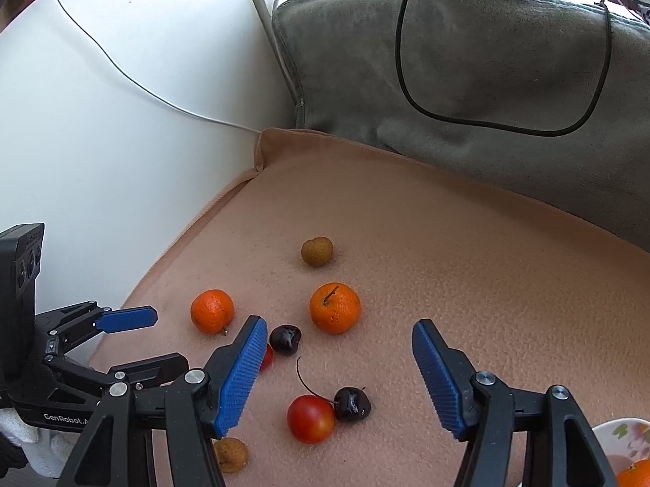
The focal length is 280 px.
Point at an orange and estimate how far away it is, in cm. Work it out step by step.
Pixel: (333, 303)
Edge pixels: (312, 296), (357, 319)
Apparent span = √((357 − 312)² + (319 − 296)²) = 51 px
Actual span ≈ 3.6 cm
Depth = focal length × actual span ÷ apparent span = 280 × 3.6 ÷ 51 = 19.8 cm
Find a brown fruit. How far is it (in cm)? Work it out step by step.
Pixel: (316, 250)
Edge pixels: (302, 257), (332, 246)
Apparent span = √((332 − 302)² + (257 − 246)²) = 32 px
Actual span ≈ 2.8 cm
Depth = focal length × actual span ÷ apparent span = 280 × 2.8 ÷ 32 = 24.5 cm
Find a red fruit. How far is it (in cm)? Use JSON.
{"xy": [311, 415], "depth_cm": 14.7}
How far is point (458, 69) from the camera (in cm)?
16.5
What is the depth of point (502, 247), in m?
0.202
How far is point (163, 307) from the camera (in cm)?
26.0
